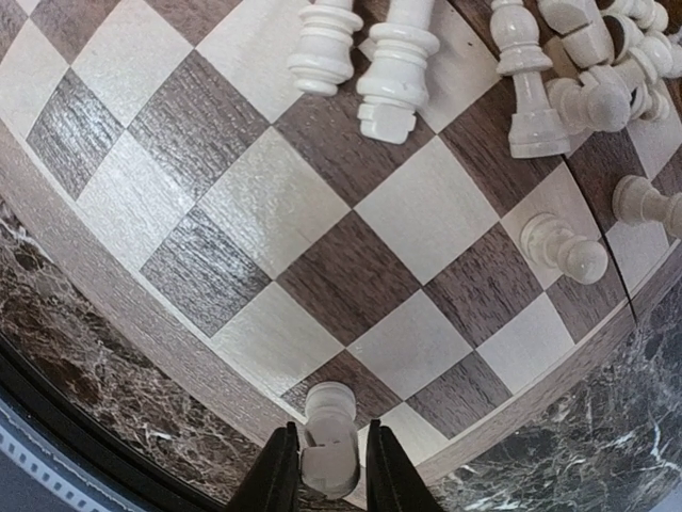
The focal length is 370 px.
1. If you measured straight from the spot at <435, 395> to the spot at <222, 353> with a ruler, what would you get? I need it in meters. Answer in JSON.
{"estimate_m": 0.073}
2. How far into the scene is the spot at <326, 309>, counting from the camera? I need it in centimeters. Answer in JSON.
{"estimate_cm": 10.5}
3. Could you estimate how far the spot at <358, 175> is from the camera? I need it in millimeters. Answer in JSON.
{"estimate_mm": 93}
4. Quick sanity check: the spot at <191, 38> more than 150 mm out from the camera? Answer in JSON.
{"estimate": false}
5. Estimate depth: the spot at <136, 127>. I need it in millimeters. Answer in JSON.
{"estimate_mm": 87}
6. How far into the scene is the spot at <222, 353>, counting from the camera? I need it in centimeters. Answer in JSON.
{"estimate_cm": 11.0}
